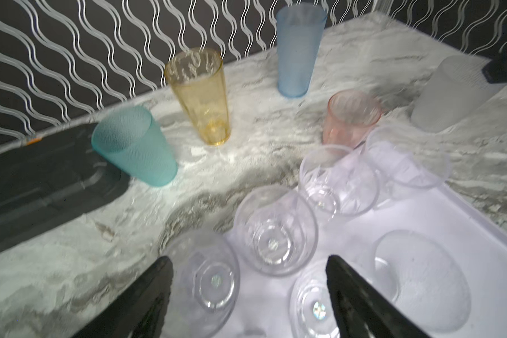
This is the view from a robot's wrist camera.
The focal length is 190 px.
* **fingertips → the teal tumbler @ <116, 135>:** 28 centimetres
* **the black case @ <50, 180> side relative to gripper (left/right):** left
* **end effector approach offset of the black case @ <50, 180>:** 17 centimetres
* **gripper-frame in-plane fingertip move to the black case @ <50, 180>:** left by 29 centimetres, then down by 6 centimetres
